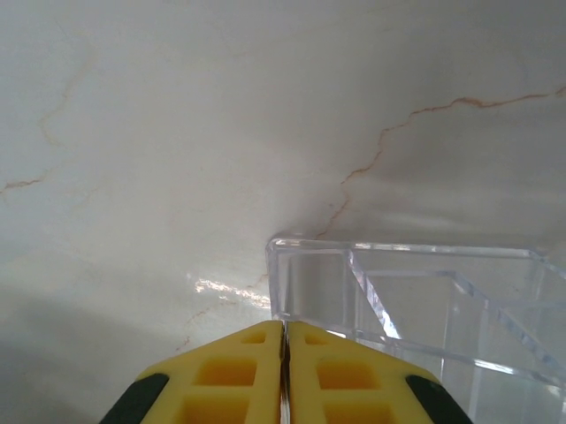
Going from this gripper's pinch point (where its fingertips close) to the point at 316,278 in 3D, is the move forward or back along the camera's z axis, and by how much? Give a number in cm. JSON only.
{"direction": "forward", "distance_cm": 4.6}

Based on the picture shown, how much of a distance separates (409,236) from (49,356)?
0.230 m

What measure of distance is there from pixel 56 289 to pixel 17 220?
0.043 metres

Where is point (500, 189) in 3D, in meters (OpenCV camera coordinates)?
(0.070, -0.007, 0.110)

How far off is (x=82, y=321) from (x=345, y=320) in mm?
149

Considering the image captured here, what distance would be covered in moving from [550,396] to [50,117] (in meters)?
0.232

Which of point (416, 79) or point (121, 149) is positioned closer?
point (416, 79)

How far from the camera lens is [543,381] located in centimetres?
12.6

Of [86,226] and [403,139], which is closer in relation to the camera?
[403,139]

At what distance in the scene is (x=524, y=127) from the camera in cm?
10.2

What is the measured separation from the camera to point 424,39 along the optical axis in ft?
0.337

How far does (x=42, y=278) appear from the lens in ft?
0.634

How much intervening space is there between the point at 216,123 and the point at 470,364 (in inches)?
5.27

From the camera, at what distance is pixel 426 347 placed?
0.135 m

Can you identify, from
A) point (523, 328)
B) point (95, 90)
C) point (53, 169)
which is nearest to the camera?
point (523, 328)

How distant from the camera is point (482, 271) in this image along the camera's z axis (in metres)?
0.120

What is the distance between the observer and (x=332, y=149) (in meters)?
0.122

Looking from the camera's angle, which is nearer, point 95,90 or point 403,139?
point 403,139

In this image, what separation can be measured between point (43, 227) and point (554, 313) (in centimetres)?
22.7

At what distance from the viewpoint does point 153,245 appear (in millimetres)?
160

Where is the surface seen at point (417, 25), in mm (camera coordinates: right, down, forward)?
(40, -55, 102)

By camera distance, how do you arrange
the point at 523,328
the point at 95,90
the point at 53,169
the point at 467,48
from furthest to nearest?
the point at 53,169 → the point at 95,90 → the point at 523,328 → the point at 467,48

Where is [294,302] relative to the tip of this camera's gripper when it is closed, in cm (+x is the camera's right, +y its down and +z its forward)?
(0.4, 0.5, 5.3)

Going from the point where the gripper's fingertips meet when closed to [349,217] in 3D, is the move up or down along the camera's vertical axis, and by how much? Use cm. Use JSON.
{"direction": "up", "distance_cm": 3.2}

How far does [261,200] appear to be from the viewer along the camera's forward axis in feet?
0.448

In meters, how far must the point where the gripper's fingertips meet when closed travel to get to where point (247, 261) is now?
0.058

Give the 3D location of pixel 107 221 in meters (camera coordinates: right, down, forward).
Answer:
(-0.083, 0.004, 0.164)
